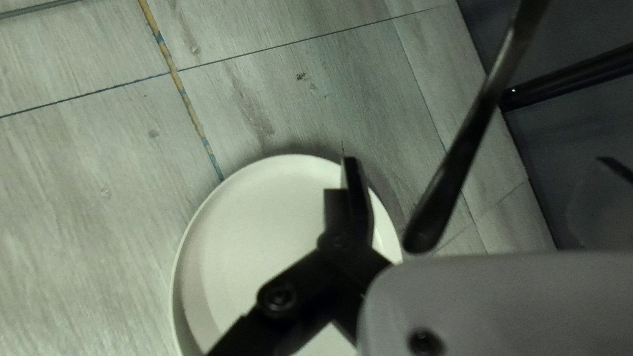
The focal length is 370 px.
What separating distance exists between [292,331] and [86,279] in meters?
0.273

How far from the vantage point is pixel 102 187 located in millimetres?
316

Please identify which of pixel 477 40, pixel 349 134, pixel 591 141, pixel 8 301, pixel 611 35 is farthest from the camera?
pixel 477 40

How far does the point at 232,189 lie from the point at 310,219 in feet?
0.301

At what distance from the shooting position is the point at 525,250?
592mm

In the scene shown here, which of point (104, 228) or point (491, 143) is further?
point (491, 143)

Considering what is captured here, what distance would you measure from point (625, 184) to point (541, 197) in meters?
0.643

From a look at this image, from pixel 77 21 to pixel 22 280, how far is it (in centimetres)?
21.7

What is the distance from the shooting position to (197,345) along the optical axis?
1.081 ft

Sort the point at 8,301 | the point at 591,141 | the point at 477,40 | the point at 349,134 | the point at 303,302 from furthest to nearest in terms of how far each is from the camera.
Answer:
the point at 477,40 → the point at 591,141 → the point at 349,134 → the point at 8,301 → the point at 303,302

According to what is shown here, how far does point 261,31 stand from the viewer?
412 millimetres

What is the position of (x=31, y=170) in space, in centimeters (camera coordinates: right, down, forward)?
(-22.4, -0.6, 29.3)

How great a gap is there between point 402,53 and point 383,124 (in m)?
0.114

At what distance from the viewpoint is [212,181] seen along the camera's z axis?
1.190 ft

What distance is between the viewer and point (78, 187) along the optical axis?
12.08 inches

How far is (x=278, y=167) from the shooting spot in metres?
0.386

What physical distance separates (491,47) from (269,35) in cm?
43.4

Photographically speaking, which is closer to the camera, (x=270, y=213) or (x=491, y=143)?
(x=270, y=213)

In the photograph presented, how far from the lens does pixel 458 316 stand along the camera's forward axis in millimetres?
72

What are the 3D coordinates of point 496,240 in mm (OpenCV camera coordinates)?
(266, 93, 560)

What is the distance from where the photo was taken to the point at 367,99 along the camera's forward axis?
47.6 cm

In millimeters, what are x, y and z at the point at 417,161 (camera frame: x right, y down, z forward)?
(134, -22, 503)

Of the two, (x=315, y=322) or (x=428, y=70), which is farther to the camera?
(x=428, y=70)
